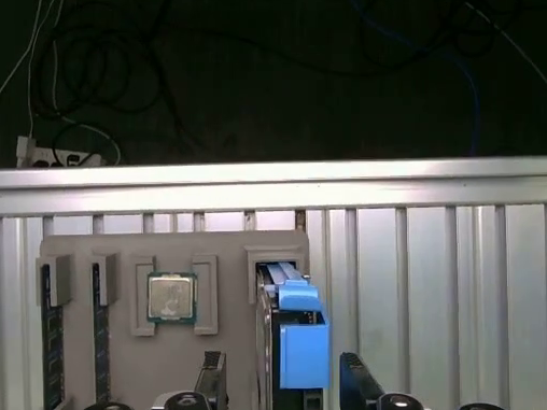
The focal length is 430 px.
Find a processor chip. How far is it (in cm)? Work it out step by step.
Location: (171, 291)
Endpoints: (171, 273), (171, 321)
Apparent size = 321 - 273 = 48 px
Real size ≈ 3.5 cm
Depth = focal length × real size / apparent size = 430 × 3.5 / 48 = 31.4 cm
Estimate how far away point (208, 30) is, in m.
1.161
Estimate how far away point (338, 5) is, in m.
1.158
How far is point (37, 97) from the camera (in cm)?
117.1
